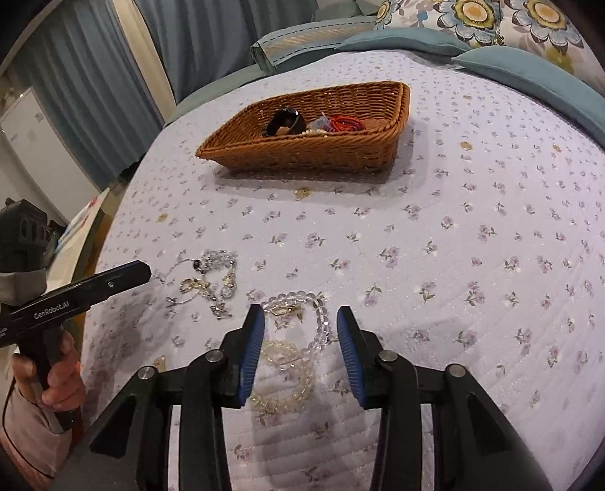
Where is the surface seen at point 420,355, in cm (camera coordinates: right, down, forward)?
(7.2, 6.6, 11.9)

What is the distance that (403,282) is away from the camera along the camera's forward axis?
0.515 feet

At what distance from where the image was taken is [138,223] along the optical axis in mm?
330

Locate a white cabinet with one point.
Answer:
[29,126]

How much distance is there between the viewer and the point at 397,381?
2.45 inches

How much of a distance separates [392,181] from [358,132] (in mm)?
69

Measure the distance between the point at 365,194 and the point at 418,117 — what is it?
206 mm

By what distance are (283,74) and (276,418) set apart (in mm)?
1114

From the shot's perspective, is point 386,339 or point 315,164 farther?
point 315,164

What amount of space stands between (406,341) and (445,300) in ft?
0.131

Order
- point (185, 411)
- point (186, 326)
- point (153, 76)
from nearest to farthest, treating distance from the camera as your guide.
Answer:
1. point (185, 411)
2. point (186, 326)
3. point (153, 76)

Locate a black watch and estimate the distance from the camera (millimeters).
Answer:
(284, 121), 325 millimeters

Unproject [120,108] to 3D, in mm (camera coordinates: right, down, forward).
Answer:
(-1667, -1282, 1408)

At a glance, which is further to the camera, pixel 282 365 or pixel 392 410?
pixel 282 365

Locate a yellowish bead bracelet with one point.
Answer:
[290, 374]

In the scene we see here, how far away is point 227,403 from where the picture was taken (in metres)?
0.062

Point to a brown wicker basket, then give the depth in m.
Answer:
[301, 149], 0.237 m

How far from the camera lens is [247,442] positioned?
10.7cm

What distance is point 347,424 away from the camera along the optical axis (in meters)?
0.106

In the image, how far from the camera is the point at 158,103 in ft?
5.099

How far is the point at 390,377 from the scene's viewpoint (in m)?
0.067
